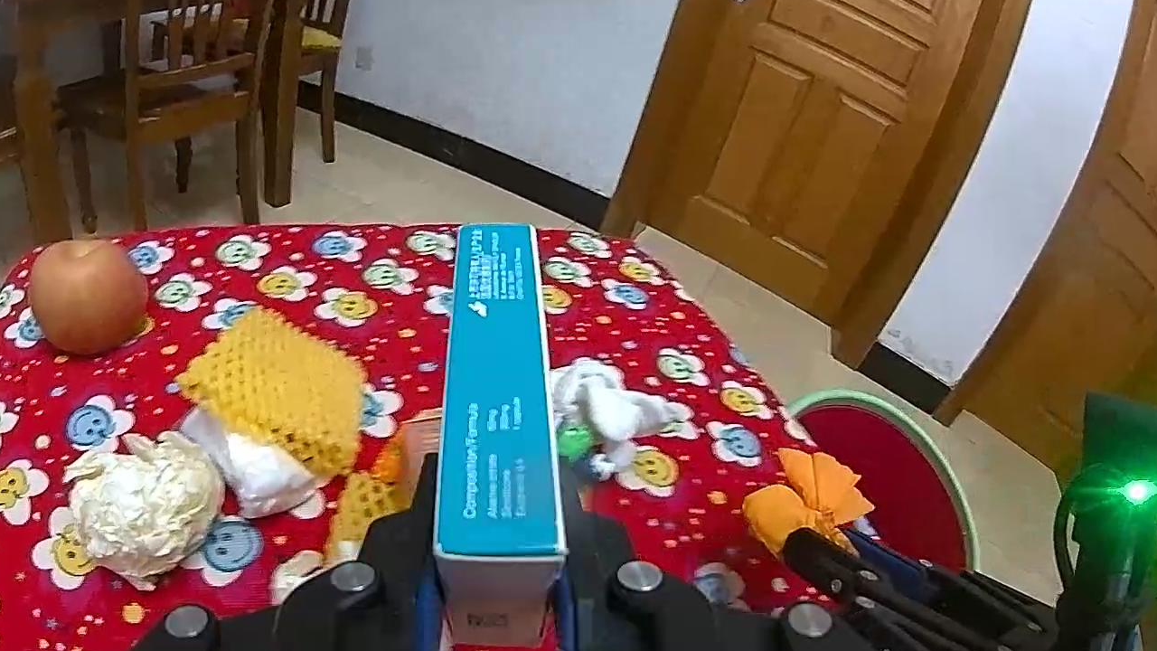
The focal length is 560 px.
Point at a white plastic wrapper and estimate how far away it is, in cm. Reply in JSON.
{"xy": [141, 507], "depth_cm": 16.1}
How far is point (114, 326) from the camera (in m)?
0.26
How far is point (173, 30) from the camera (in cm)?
84.6
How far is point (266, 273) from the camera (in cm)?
36.0
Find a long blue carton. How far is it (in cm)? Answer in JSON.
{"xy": [498, 495], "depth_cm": 8.2}
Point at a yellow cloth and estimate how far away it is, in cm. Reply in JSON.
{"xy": [819, 495], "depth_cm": 21.7}
